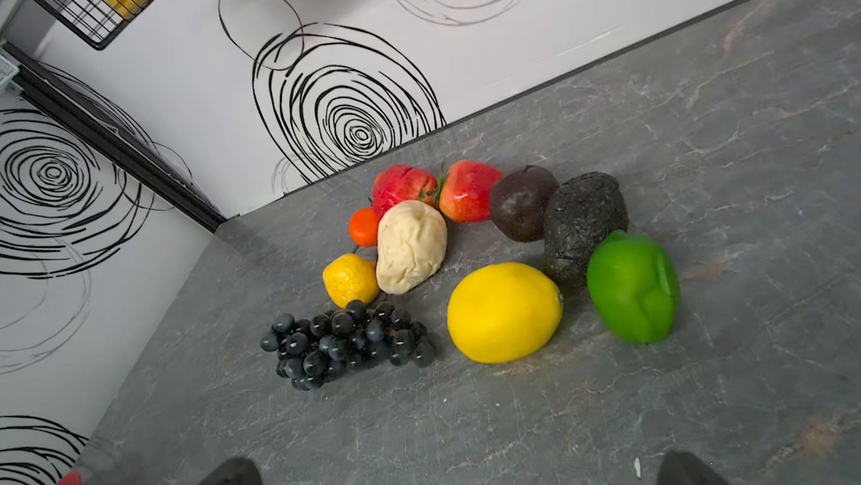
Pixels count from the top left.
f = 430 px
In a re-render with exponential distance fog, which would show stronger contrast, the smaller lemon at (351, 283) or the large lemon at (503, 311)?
the large lemon
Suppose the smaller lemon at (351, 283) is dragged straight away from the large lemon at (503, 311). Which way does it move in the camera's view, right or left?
left
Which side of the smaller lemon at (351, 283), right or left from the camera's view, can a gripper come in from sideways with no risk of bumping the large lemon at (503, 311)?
left
